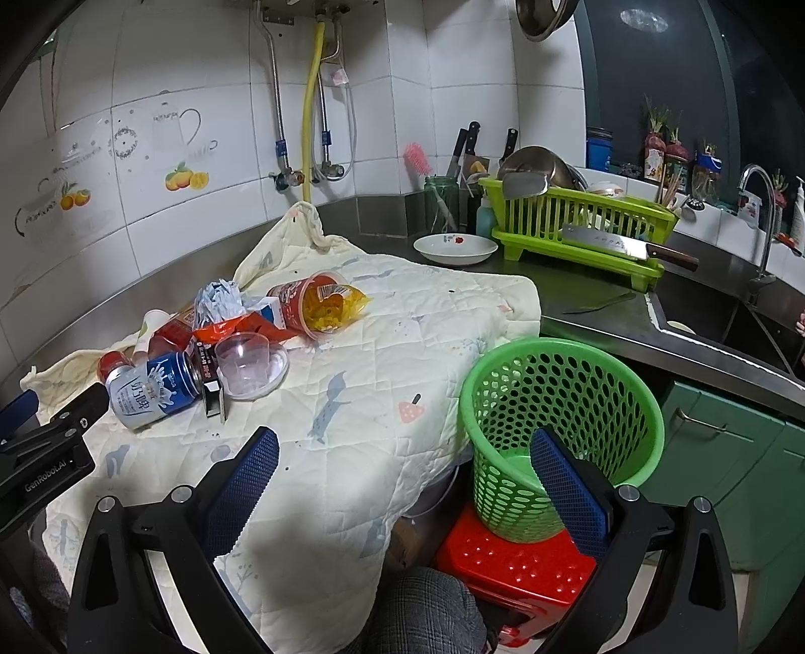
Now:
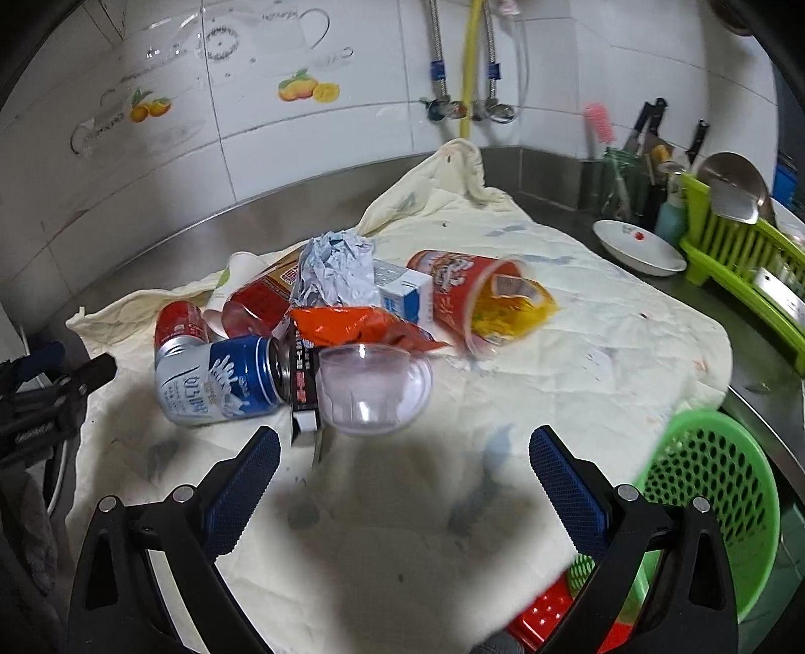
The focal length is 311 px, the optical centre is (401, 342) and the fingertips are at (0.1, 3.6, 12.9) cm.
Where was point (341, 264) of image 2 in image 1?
[221, 298]
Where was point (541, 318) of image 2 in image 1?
[356, 308]
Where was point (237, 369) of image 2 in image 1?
[166, 370]
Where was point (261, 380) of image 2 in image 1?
[183, 376]
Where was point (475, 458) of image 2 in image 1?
[322, 394]
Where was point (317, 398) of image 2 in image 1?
[218, 377]
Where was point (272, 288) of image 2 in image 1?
[180, 326]
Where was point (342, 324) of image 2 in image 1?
[225, 329]
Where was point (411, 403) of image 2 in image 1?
[276, 371]
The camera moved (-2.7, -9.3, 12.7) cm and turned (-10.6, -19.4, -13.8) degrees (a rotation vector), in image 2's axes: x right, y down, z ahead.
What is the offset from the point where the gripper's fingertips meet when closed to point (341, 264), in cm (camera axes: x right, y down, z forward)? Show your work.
Same point in image 1: (221, 298)
Lens distortion: too large to triangulate
Estimated depth ≈ 23.3 cm
Right of the camera ≈ -4.6 cm
Down from the camera ≈ -6.1 cm
From the fingertips = (right, down, depth) - fingertips = (-4.6, -6.1, 23.3) - (0.1, 3.6, 12.9) = (-4.7, -9.7, 10.4) cm
Between the fingers? no
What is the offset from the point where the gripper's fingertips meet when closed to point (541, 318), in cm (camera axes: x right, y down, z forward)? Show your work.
Same point in image 1: (356, 308)
Lens distortion: small
With the camera's turn undone = (356, 308) rotated by (10.6, 19.4, 13.8) degrees = (479, 250)
Shift in y = 250 - 318 = -68 px
Pixels from centre = 250 - 342 = -92 px
Depth = (focal length · move down - pixels from centre · move ahead) / shift = (311 · (-9.3) - (-92) · 12.7) / (-68) = (-2892.3 - (-1168.4)) / (-68) = -1723.9 / (-68) = 25.4 cm
Right of the camera ≈ 12.3 cm
Down from the camera ≈ -2.1 cm
From the fingertips = (right, down, depth) - fingertips = (12.3, -2.1, 25.4) - (0.1, 3.6, 12.9) = (12.2, -5.7, 12.5) cm
Between the fingers? no
